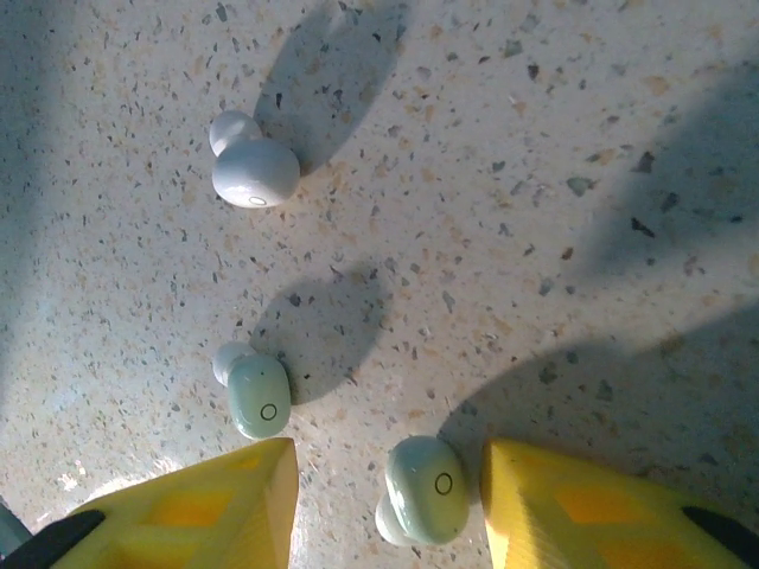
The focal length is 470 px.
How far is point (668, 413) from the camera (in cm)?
7.6
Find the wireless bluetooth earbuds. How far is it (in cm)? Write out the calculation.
Pixel: (427, 486)
Endpoints: (422, 435), (422, 543)
Apparent size = 543 - 435 = 108 px
True size ~ 2.0 cm
Depth = focal length * true size / apparent size = 470 * 2.0 / 108 = 8.7 cm
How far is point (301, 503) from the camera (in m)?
0.13
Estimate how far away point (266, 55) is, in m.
0.11
